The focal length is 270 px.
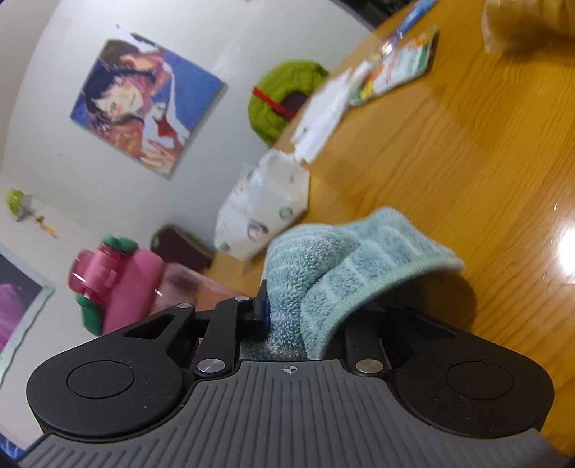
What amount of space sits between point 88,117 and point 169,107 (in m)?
0.777

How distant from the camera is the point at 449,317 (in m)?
0.140

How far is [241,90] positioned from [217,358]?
1.882 metres

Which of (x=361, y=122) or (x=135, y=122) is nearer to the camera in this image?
(x=361, y=122)

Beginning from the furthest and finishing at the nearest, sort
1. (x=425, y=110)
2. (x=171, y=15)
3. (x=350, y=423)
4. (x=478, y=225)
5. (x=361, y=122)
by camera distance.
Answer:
(x=171, y=15) > (x=361, y=122) > (x=425, y=110) > (x=478, y=225) > (x=350, y=423)

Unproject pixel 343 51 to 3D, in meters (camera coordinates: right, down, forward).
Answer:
(0.349, -1.245, 1.558)

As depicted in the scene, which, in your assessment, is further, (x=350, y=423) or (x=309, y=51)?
(x=309, y=51)

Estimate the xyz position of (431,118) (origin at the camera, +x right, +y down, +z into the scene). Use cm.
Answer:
(14.9, -12.1, 24.6)

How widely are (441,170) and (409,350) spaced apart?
190 millimetres

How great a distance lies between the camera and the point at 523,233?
10.7 centimetres

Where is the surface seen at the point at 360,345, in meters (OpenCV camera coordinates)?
(0.019, 0.033, 0.070)

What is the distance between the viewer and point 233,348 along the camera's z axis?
0.068 metres

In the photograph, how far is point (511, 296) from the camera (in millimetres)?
103

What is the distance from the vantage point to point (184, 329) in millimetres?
80

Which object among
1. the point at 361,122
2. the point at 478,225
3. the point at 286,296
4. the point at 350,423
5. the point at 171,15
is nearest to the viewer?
the point at 350,423

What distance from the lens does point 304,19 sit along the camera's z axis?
1.466 metres

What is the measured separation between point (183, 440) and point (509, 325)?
145mm

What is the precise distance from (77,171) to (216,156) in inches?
51.49

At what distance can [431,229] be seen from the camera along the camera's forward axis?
0.193 meters

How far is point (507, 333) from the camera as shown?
96mm

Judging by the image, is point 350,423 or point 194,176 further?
point 194,176

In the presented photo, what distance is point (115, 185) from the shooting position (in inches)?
69.97

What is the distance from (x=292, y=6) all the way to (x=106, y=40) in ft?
4.828
